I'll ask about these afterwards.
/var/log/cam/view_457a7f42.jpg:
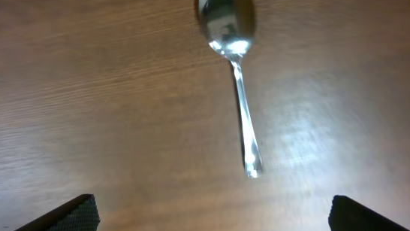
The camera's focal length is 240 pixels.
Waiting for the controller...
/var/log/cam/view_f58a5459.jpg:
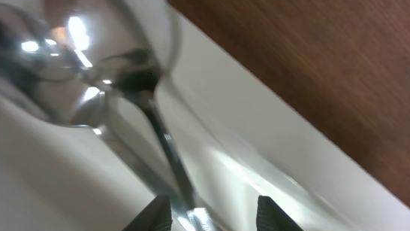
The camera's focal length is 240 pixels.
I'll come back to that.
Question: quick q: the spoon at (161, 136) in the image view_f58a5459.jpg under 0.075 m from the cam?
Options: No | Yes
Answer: No

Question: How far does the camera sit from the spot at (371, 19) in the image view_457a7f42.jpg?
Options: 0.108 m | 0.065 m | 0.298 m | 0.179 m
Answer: 0.179 m

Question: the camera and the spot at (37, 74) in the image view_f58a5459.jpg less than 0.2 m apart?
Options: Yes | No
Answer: Yes

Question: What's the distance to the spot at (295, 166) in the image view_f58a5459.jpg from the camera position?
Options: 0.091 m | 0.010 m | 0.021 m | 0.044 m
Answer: 0.091 m

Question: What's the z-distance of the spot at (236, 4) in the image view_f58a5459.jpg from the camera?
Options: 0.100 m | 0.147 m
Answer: 0.147 m

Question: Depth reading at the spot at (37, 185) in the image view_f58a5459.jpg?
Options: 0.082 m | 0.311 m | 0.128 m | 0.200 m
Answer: 0.128 m

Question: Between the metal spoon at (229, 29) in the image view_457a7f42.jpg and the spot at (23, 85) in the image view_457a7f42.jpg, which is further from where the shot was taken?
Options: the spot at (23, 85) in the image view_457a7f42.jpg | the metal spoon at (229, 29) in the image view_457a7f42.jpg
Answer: the spot at (23, 85) in the image view_457a7f42.jpg

